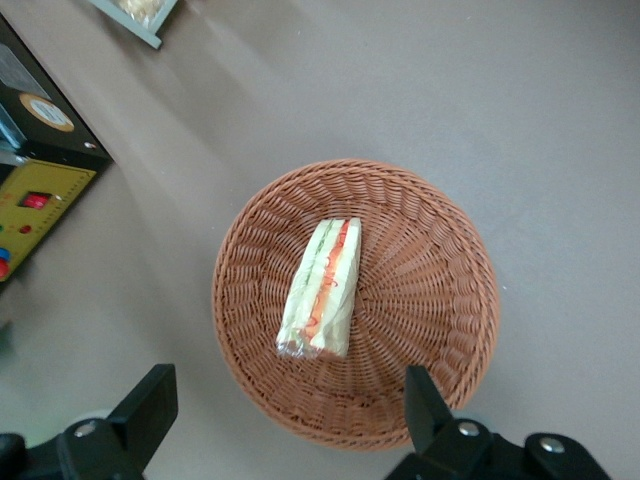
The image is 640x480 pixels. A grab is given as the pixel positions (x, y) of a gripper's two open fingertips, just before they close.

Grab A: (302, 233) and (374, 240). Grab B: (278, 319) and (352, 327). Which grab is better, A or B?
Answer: B

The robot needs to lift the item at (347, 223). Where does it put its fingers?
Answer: [[279, 301], [356, 308]]

